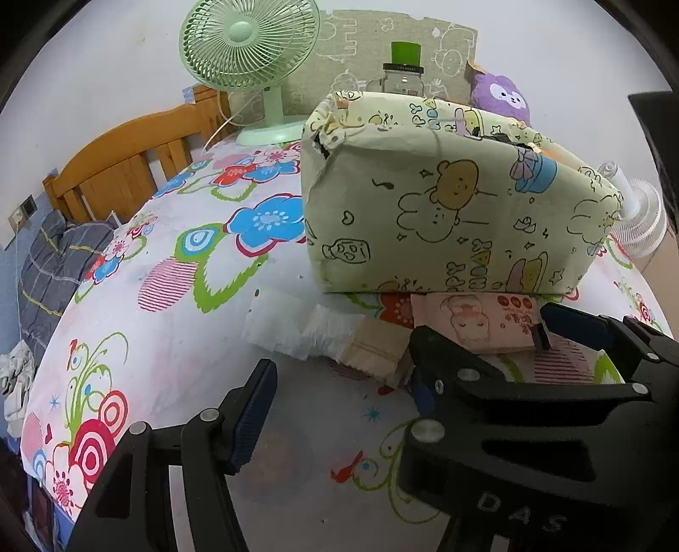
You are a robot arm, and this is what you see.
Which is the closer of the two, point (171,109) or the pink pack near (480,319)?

the pink pack near (480,319)

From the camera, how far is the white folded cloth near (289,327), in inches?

roughly 4.9 in

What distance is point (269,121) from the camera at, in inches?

roughly 15.5 in

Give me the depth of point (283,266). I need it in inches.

roughly 6.9 in

